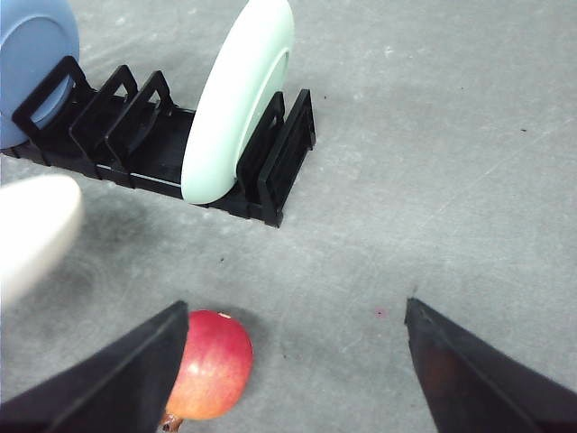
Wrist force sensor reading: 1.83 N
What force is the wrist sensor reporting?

The wrist sensor is reporting a force of 1.83 N.

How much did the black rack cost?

I can't tell what the rack cost from a photo.

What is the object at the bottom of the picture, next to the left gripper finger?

A red, round fruit, possibly a pomegranate

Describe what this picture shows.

A gripper's two dark fingers reach over a grey surface with a red, round fruit-like object, a blurry white object at the left edge, and a black rack holding a blue plate and a pale green one.

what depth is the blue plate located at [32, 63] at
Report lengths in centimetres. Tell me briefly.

41.6 centimetres from the camera.

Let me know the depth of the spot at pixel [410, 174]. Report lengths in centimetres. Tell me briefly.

Somewhere near 43.7 centimetres.

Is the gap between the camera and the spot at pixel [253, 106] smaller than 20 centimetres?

no

